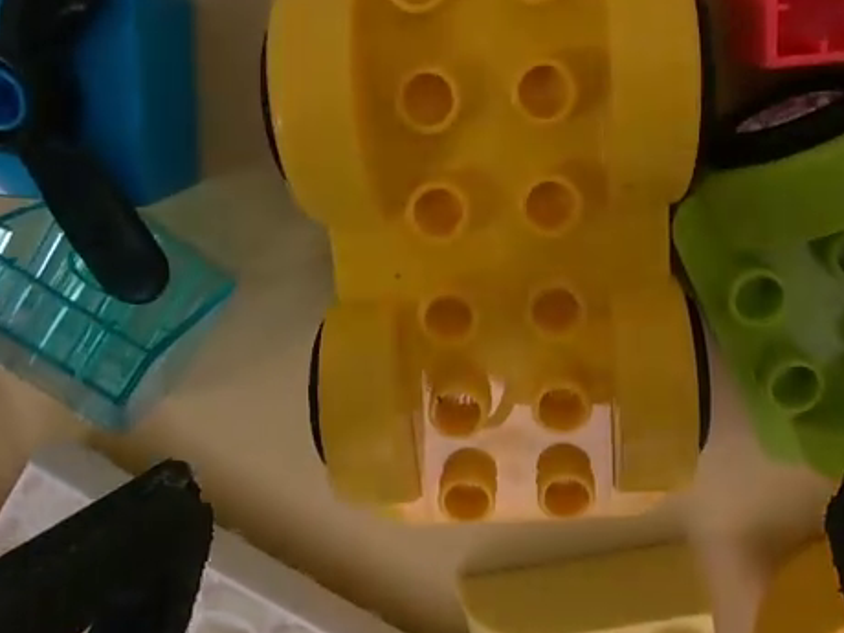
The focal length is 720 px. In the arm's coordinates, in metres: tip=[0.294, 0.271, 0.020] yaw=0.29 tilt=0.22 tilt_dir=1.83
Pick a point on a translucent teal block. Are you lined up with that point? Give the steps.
Translucent teal block: at (66, 329)
Spot straight below the gripper: (513, 429)
Error right in the picture ≈ -0.067 m
Error up in the picture ≈ 0.019 m
Picture right, in the arm's axes = (cos(yaw), sin(yaw)) = (cos(0.29), sin(0.29)) = (0.958, 0.286)
Picture up, in the arm's axes = (-sin(yaw), cos(yaw)) = (-0.286, 0.958)
Move = error right * picture right + error up * picture up = -0.067 * (0.958, 0.286) + 0.019 * (-0.286, 0.958) = (-0.070, -0.001) m
Goal = tip + move = (0.294, 0.271) + (-0.070, -0.001) = (0.224, 0.270) m
Distance to move = sqrt((-0.070)^2 + (-0.001)^2) = 0.070 m
Lined up (within 0.02 m)? 0.070 >= 0.02, so no
